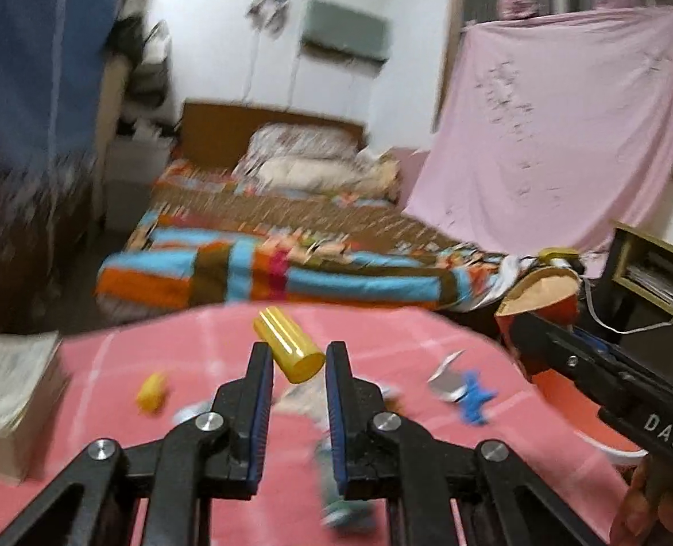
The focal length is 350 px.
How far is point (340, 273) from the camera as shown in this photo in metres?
0.788

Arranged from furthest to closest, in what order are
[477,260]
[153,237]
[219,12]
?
[219,12]
[477,260]
[153,237]

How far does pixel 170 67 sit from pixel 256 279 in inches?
89.36

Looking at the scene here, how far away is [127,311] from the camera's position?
55.9 centimetres

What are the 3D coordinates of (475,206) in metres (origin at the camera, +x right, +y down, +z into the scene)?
(0.703, -0.327, 1.662)

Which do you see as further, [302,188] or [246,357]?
[302,188]

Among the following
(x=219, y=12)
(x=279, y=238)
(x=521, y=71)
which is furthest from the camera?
(x=219, y=12)

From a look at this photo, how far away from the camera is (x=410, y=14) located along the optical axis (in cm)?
213.4

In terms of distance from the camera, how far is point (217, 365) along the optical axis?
275 millimetres

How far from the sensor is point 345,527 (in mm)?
156

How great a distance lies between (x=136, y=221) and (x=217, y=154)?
774mm

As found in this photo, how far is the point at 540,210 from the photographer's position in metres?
1.318

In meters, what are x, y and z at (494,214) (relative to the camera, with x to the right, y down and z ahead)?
(0.759, -0.272, 1.558)

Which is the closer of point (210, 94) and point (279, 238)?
point (279, 238)

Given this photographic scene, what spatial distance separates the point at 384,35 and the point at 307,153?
1373 mm

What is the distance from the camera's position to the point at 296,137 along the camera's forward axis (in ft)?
7.175

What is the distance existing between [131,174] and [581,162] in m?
2.340

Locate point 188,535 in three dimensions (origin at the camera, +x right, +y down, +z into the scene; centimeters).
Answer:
(-2.2, 4.3, 4.1)

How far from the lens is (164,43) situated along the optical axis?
192.6 cm

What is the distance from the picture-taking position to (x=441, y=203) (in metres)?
1.837

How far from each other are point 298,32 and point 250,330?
8.969ft

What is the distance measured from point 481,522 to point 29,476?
23.0 centimetres

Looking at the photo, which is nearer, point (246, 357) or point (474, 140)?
point (246, 357)
